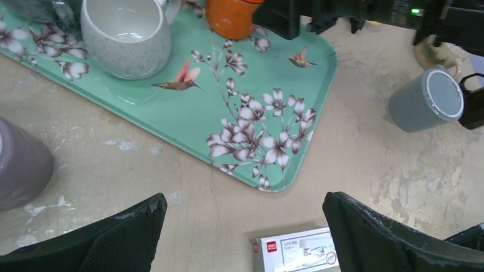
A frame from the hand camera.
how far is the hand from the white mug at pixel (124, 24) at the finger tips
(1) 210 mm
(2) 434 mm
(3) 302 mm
3
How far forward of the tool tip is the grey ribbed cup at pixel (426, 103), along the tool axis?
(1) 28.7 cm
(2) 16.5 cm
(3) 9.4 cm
1
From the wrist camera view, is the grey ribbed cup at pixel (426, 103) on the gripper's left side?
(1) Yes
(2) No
2
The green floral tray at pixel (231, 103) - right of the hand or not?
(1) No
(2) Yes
1
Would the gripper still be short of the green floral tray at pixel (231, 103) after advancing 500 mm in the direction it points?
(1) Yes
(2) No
2
